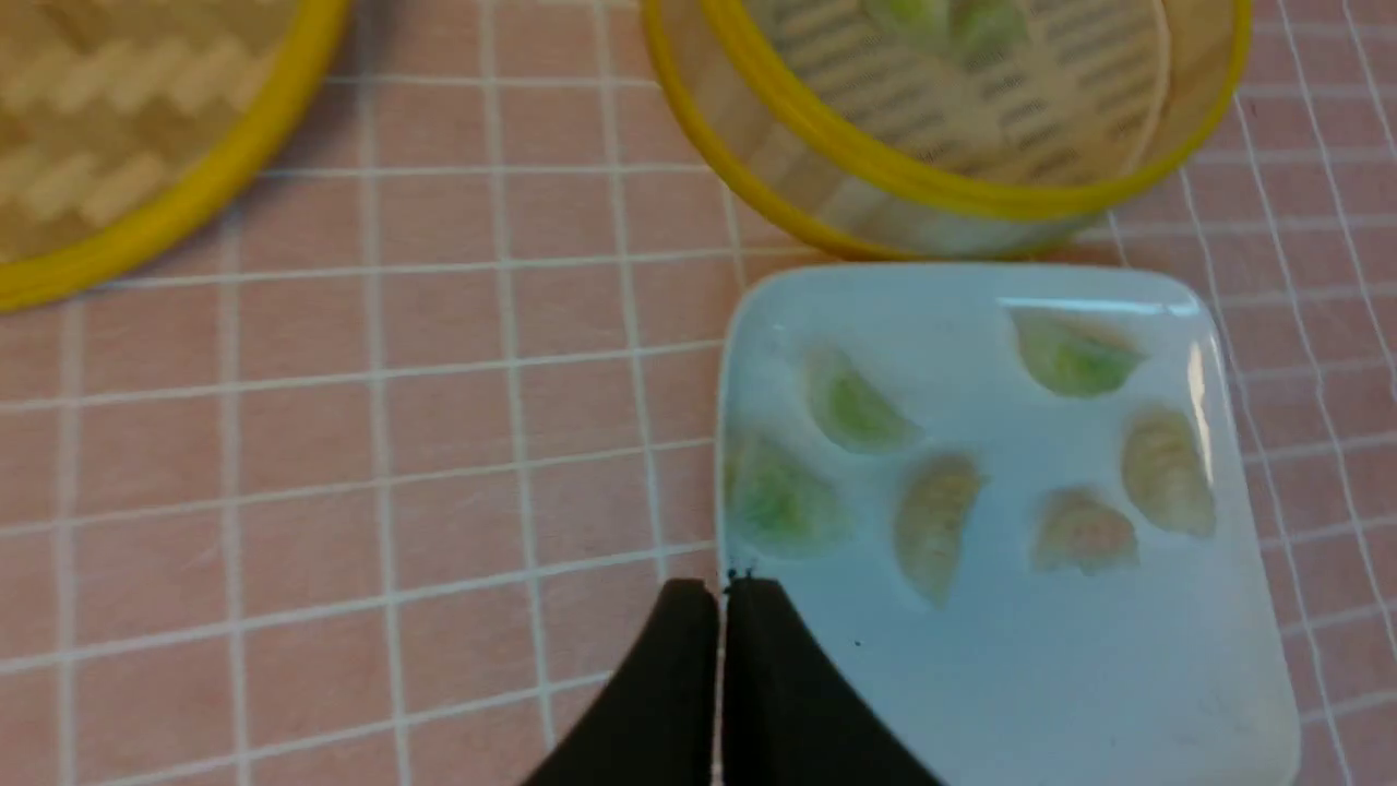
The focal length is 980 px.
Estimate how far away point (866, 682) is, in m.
0.374
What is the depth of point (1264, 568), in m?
0.445
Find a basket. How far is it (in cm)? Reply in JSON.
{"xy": [873, 197], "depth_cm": 37.1}
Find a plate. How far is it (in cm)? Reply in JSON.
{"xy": [1037, 678], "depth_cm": 39.6}
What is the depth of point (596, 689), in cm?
35.0
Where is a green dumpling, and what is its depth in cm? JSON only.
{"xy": [780, 503], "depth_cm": 35.7}
